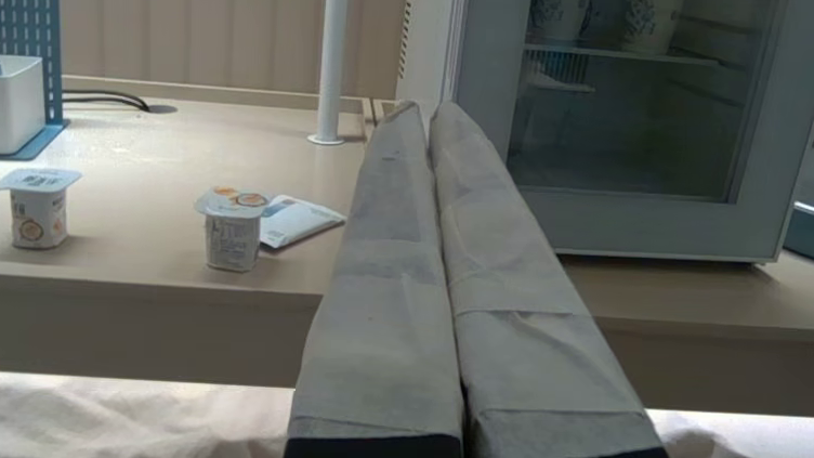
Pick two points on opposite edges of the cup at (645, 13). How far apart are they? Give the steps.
Real span ≈ 5.9 cm
Edges: (625, 11), (678, 17)
Span in pixels = √((678 − 625)² + (17 − 11)²) = 53 px
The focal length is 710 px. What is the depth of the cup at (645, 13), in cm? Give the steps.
Depth = focal length × real span ÷ span in pixels = 710 × 5.9 ÷ 53 = 79.0 cm
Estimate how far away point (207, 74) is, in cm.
126.4
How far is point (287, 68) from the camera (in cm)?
126.7
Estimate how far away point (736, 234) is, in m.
0.743
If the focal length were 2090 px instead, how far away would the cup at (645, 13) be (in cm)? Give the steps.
Depth = focal length × real span ÷ span in pixels = 2090 × 5.9 ÷ 53 = 232.7 cm
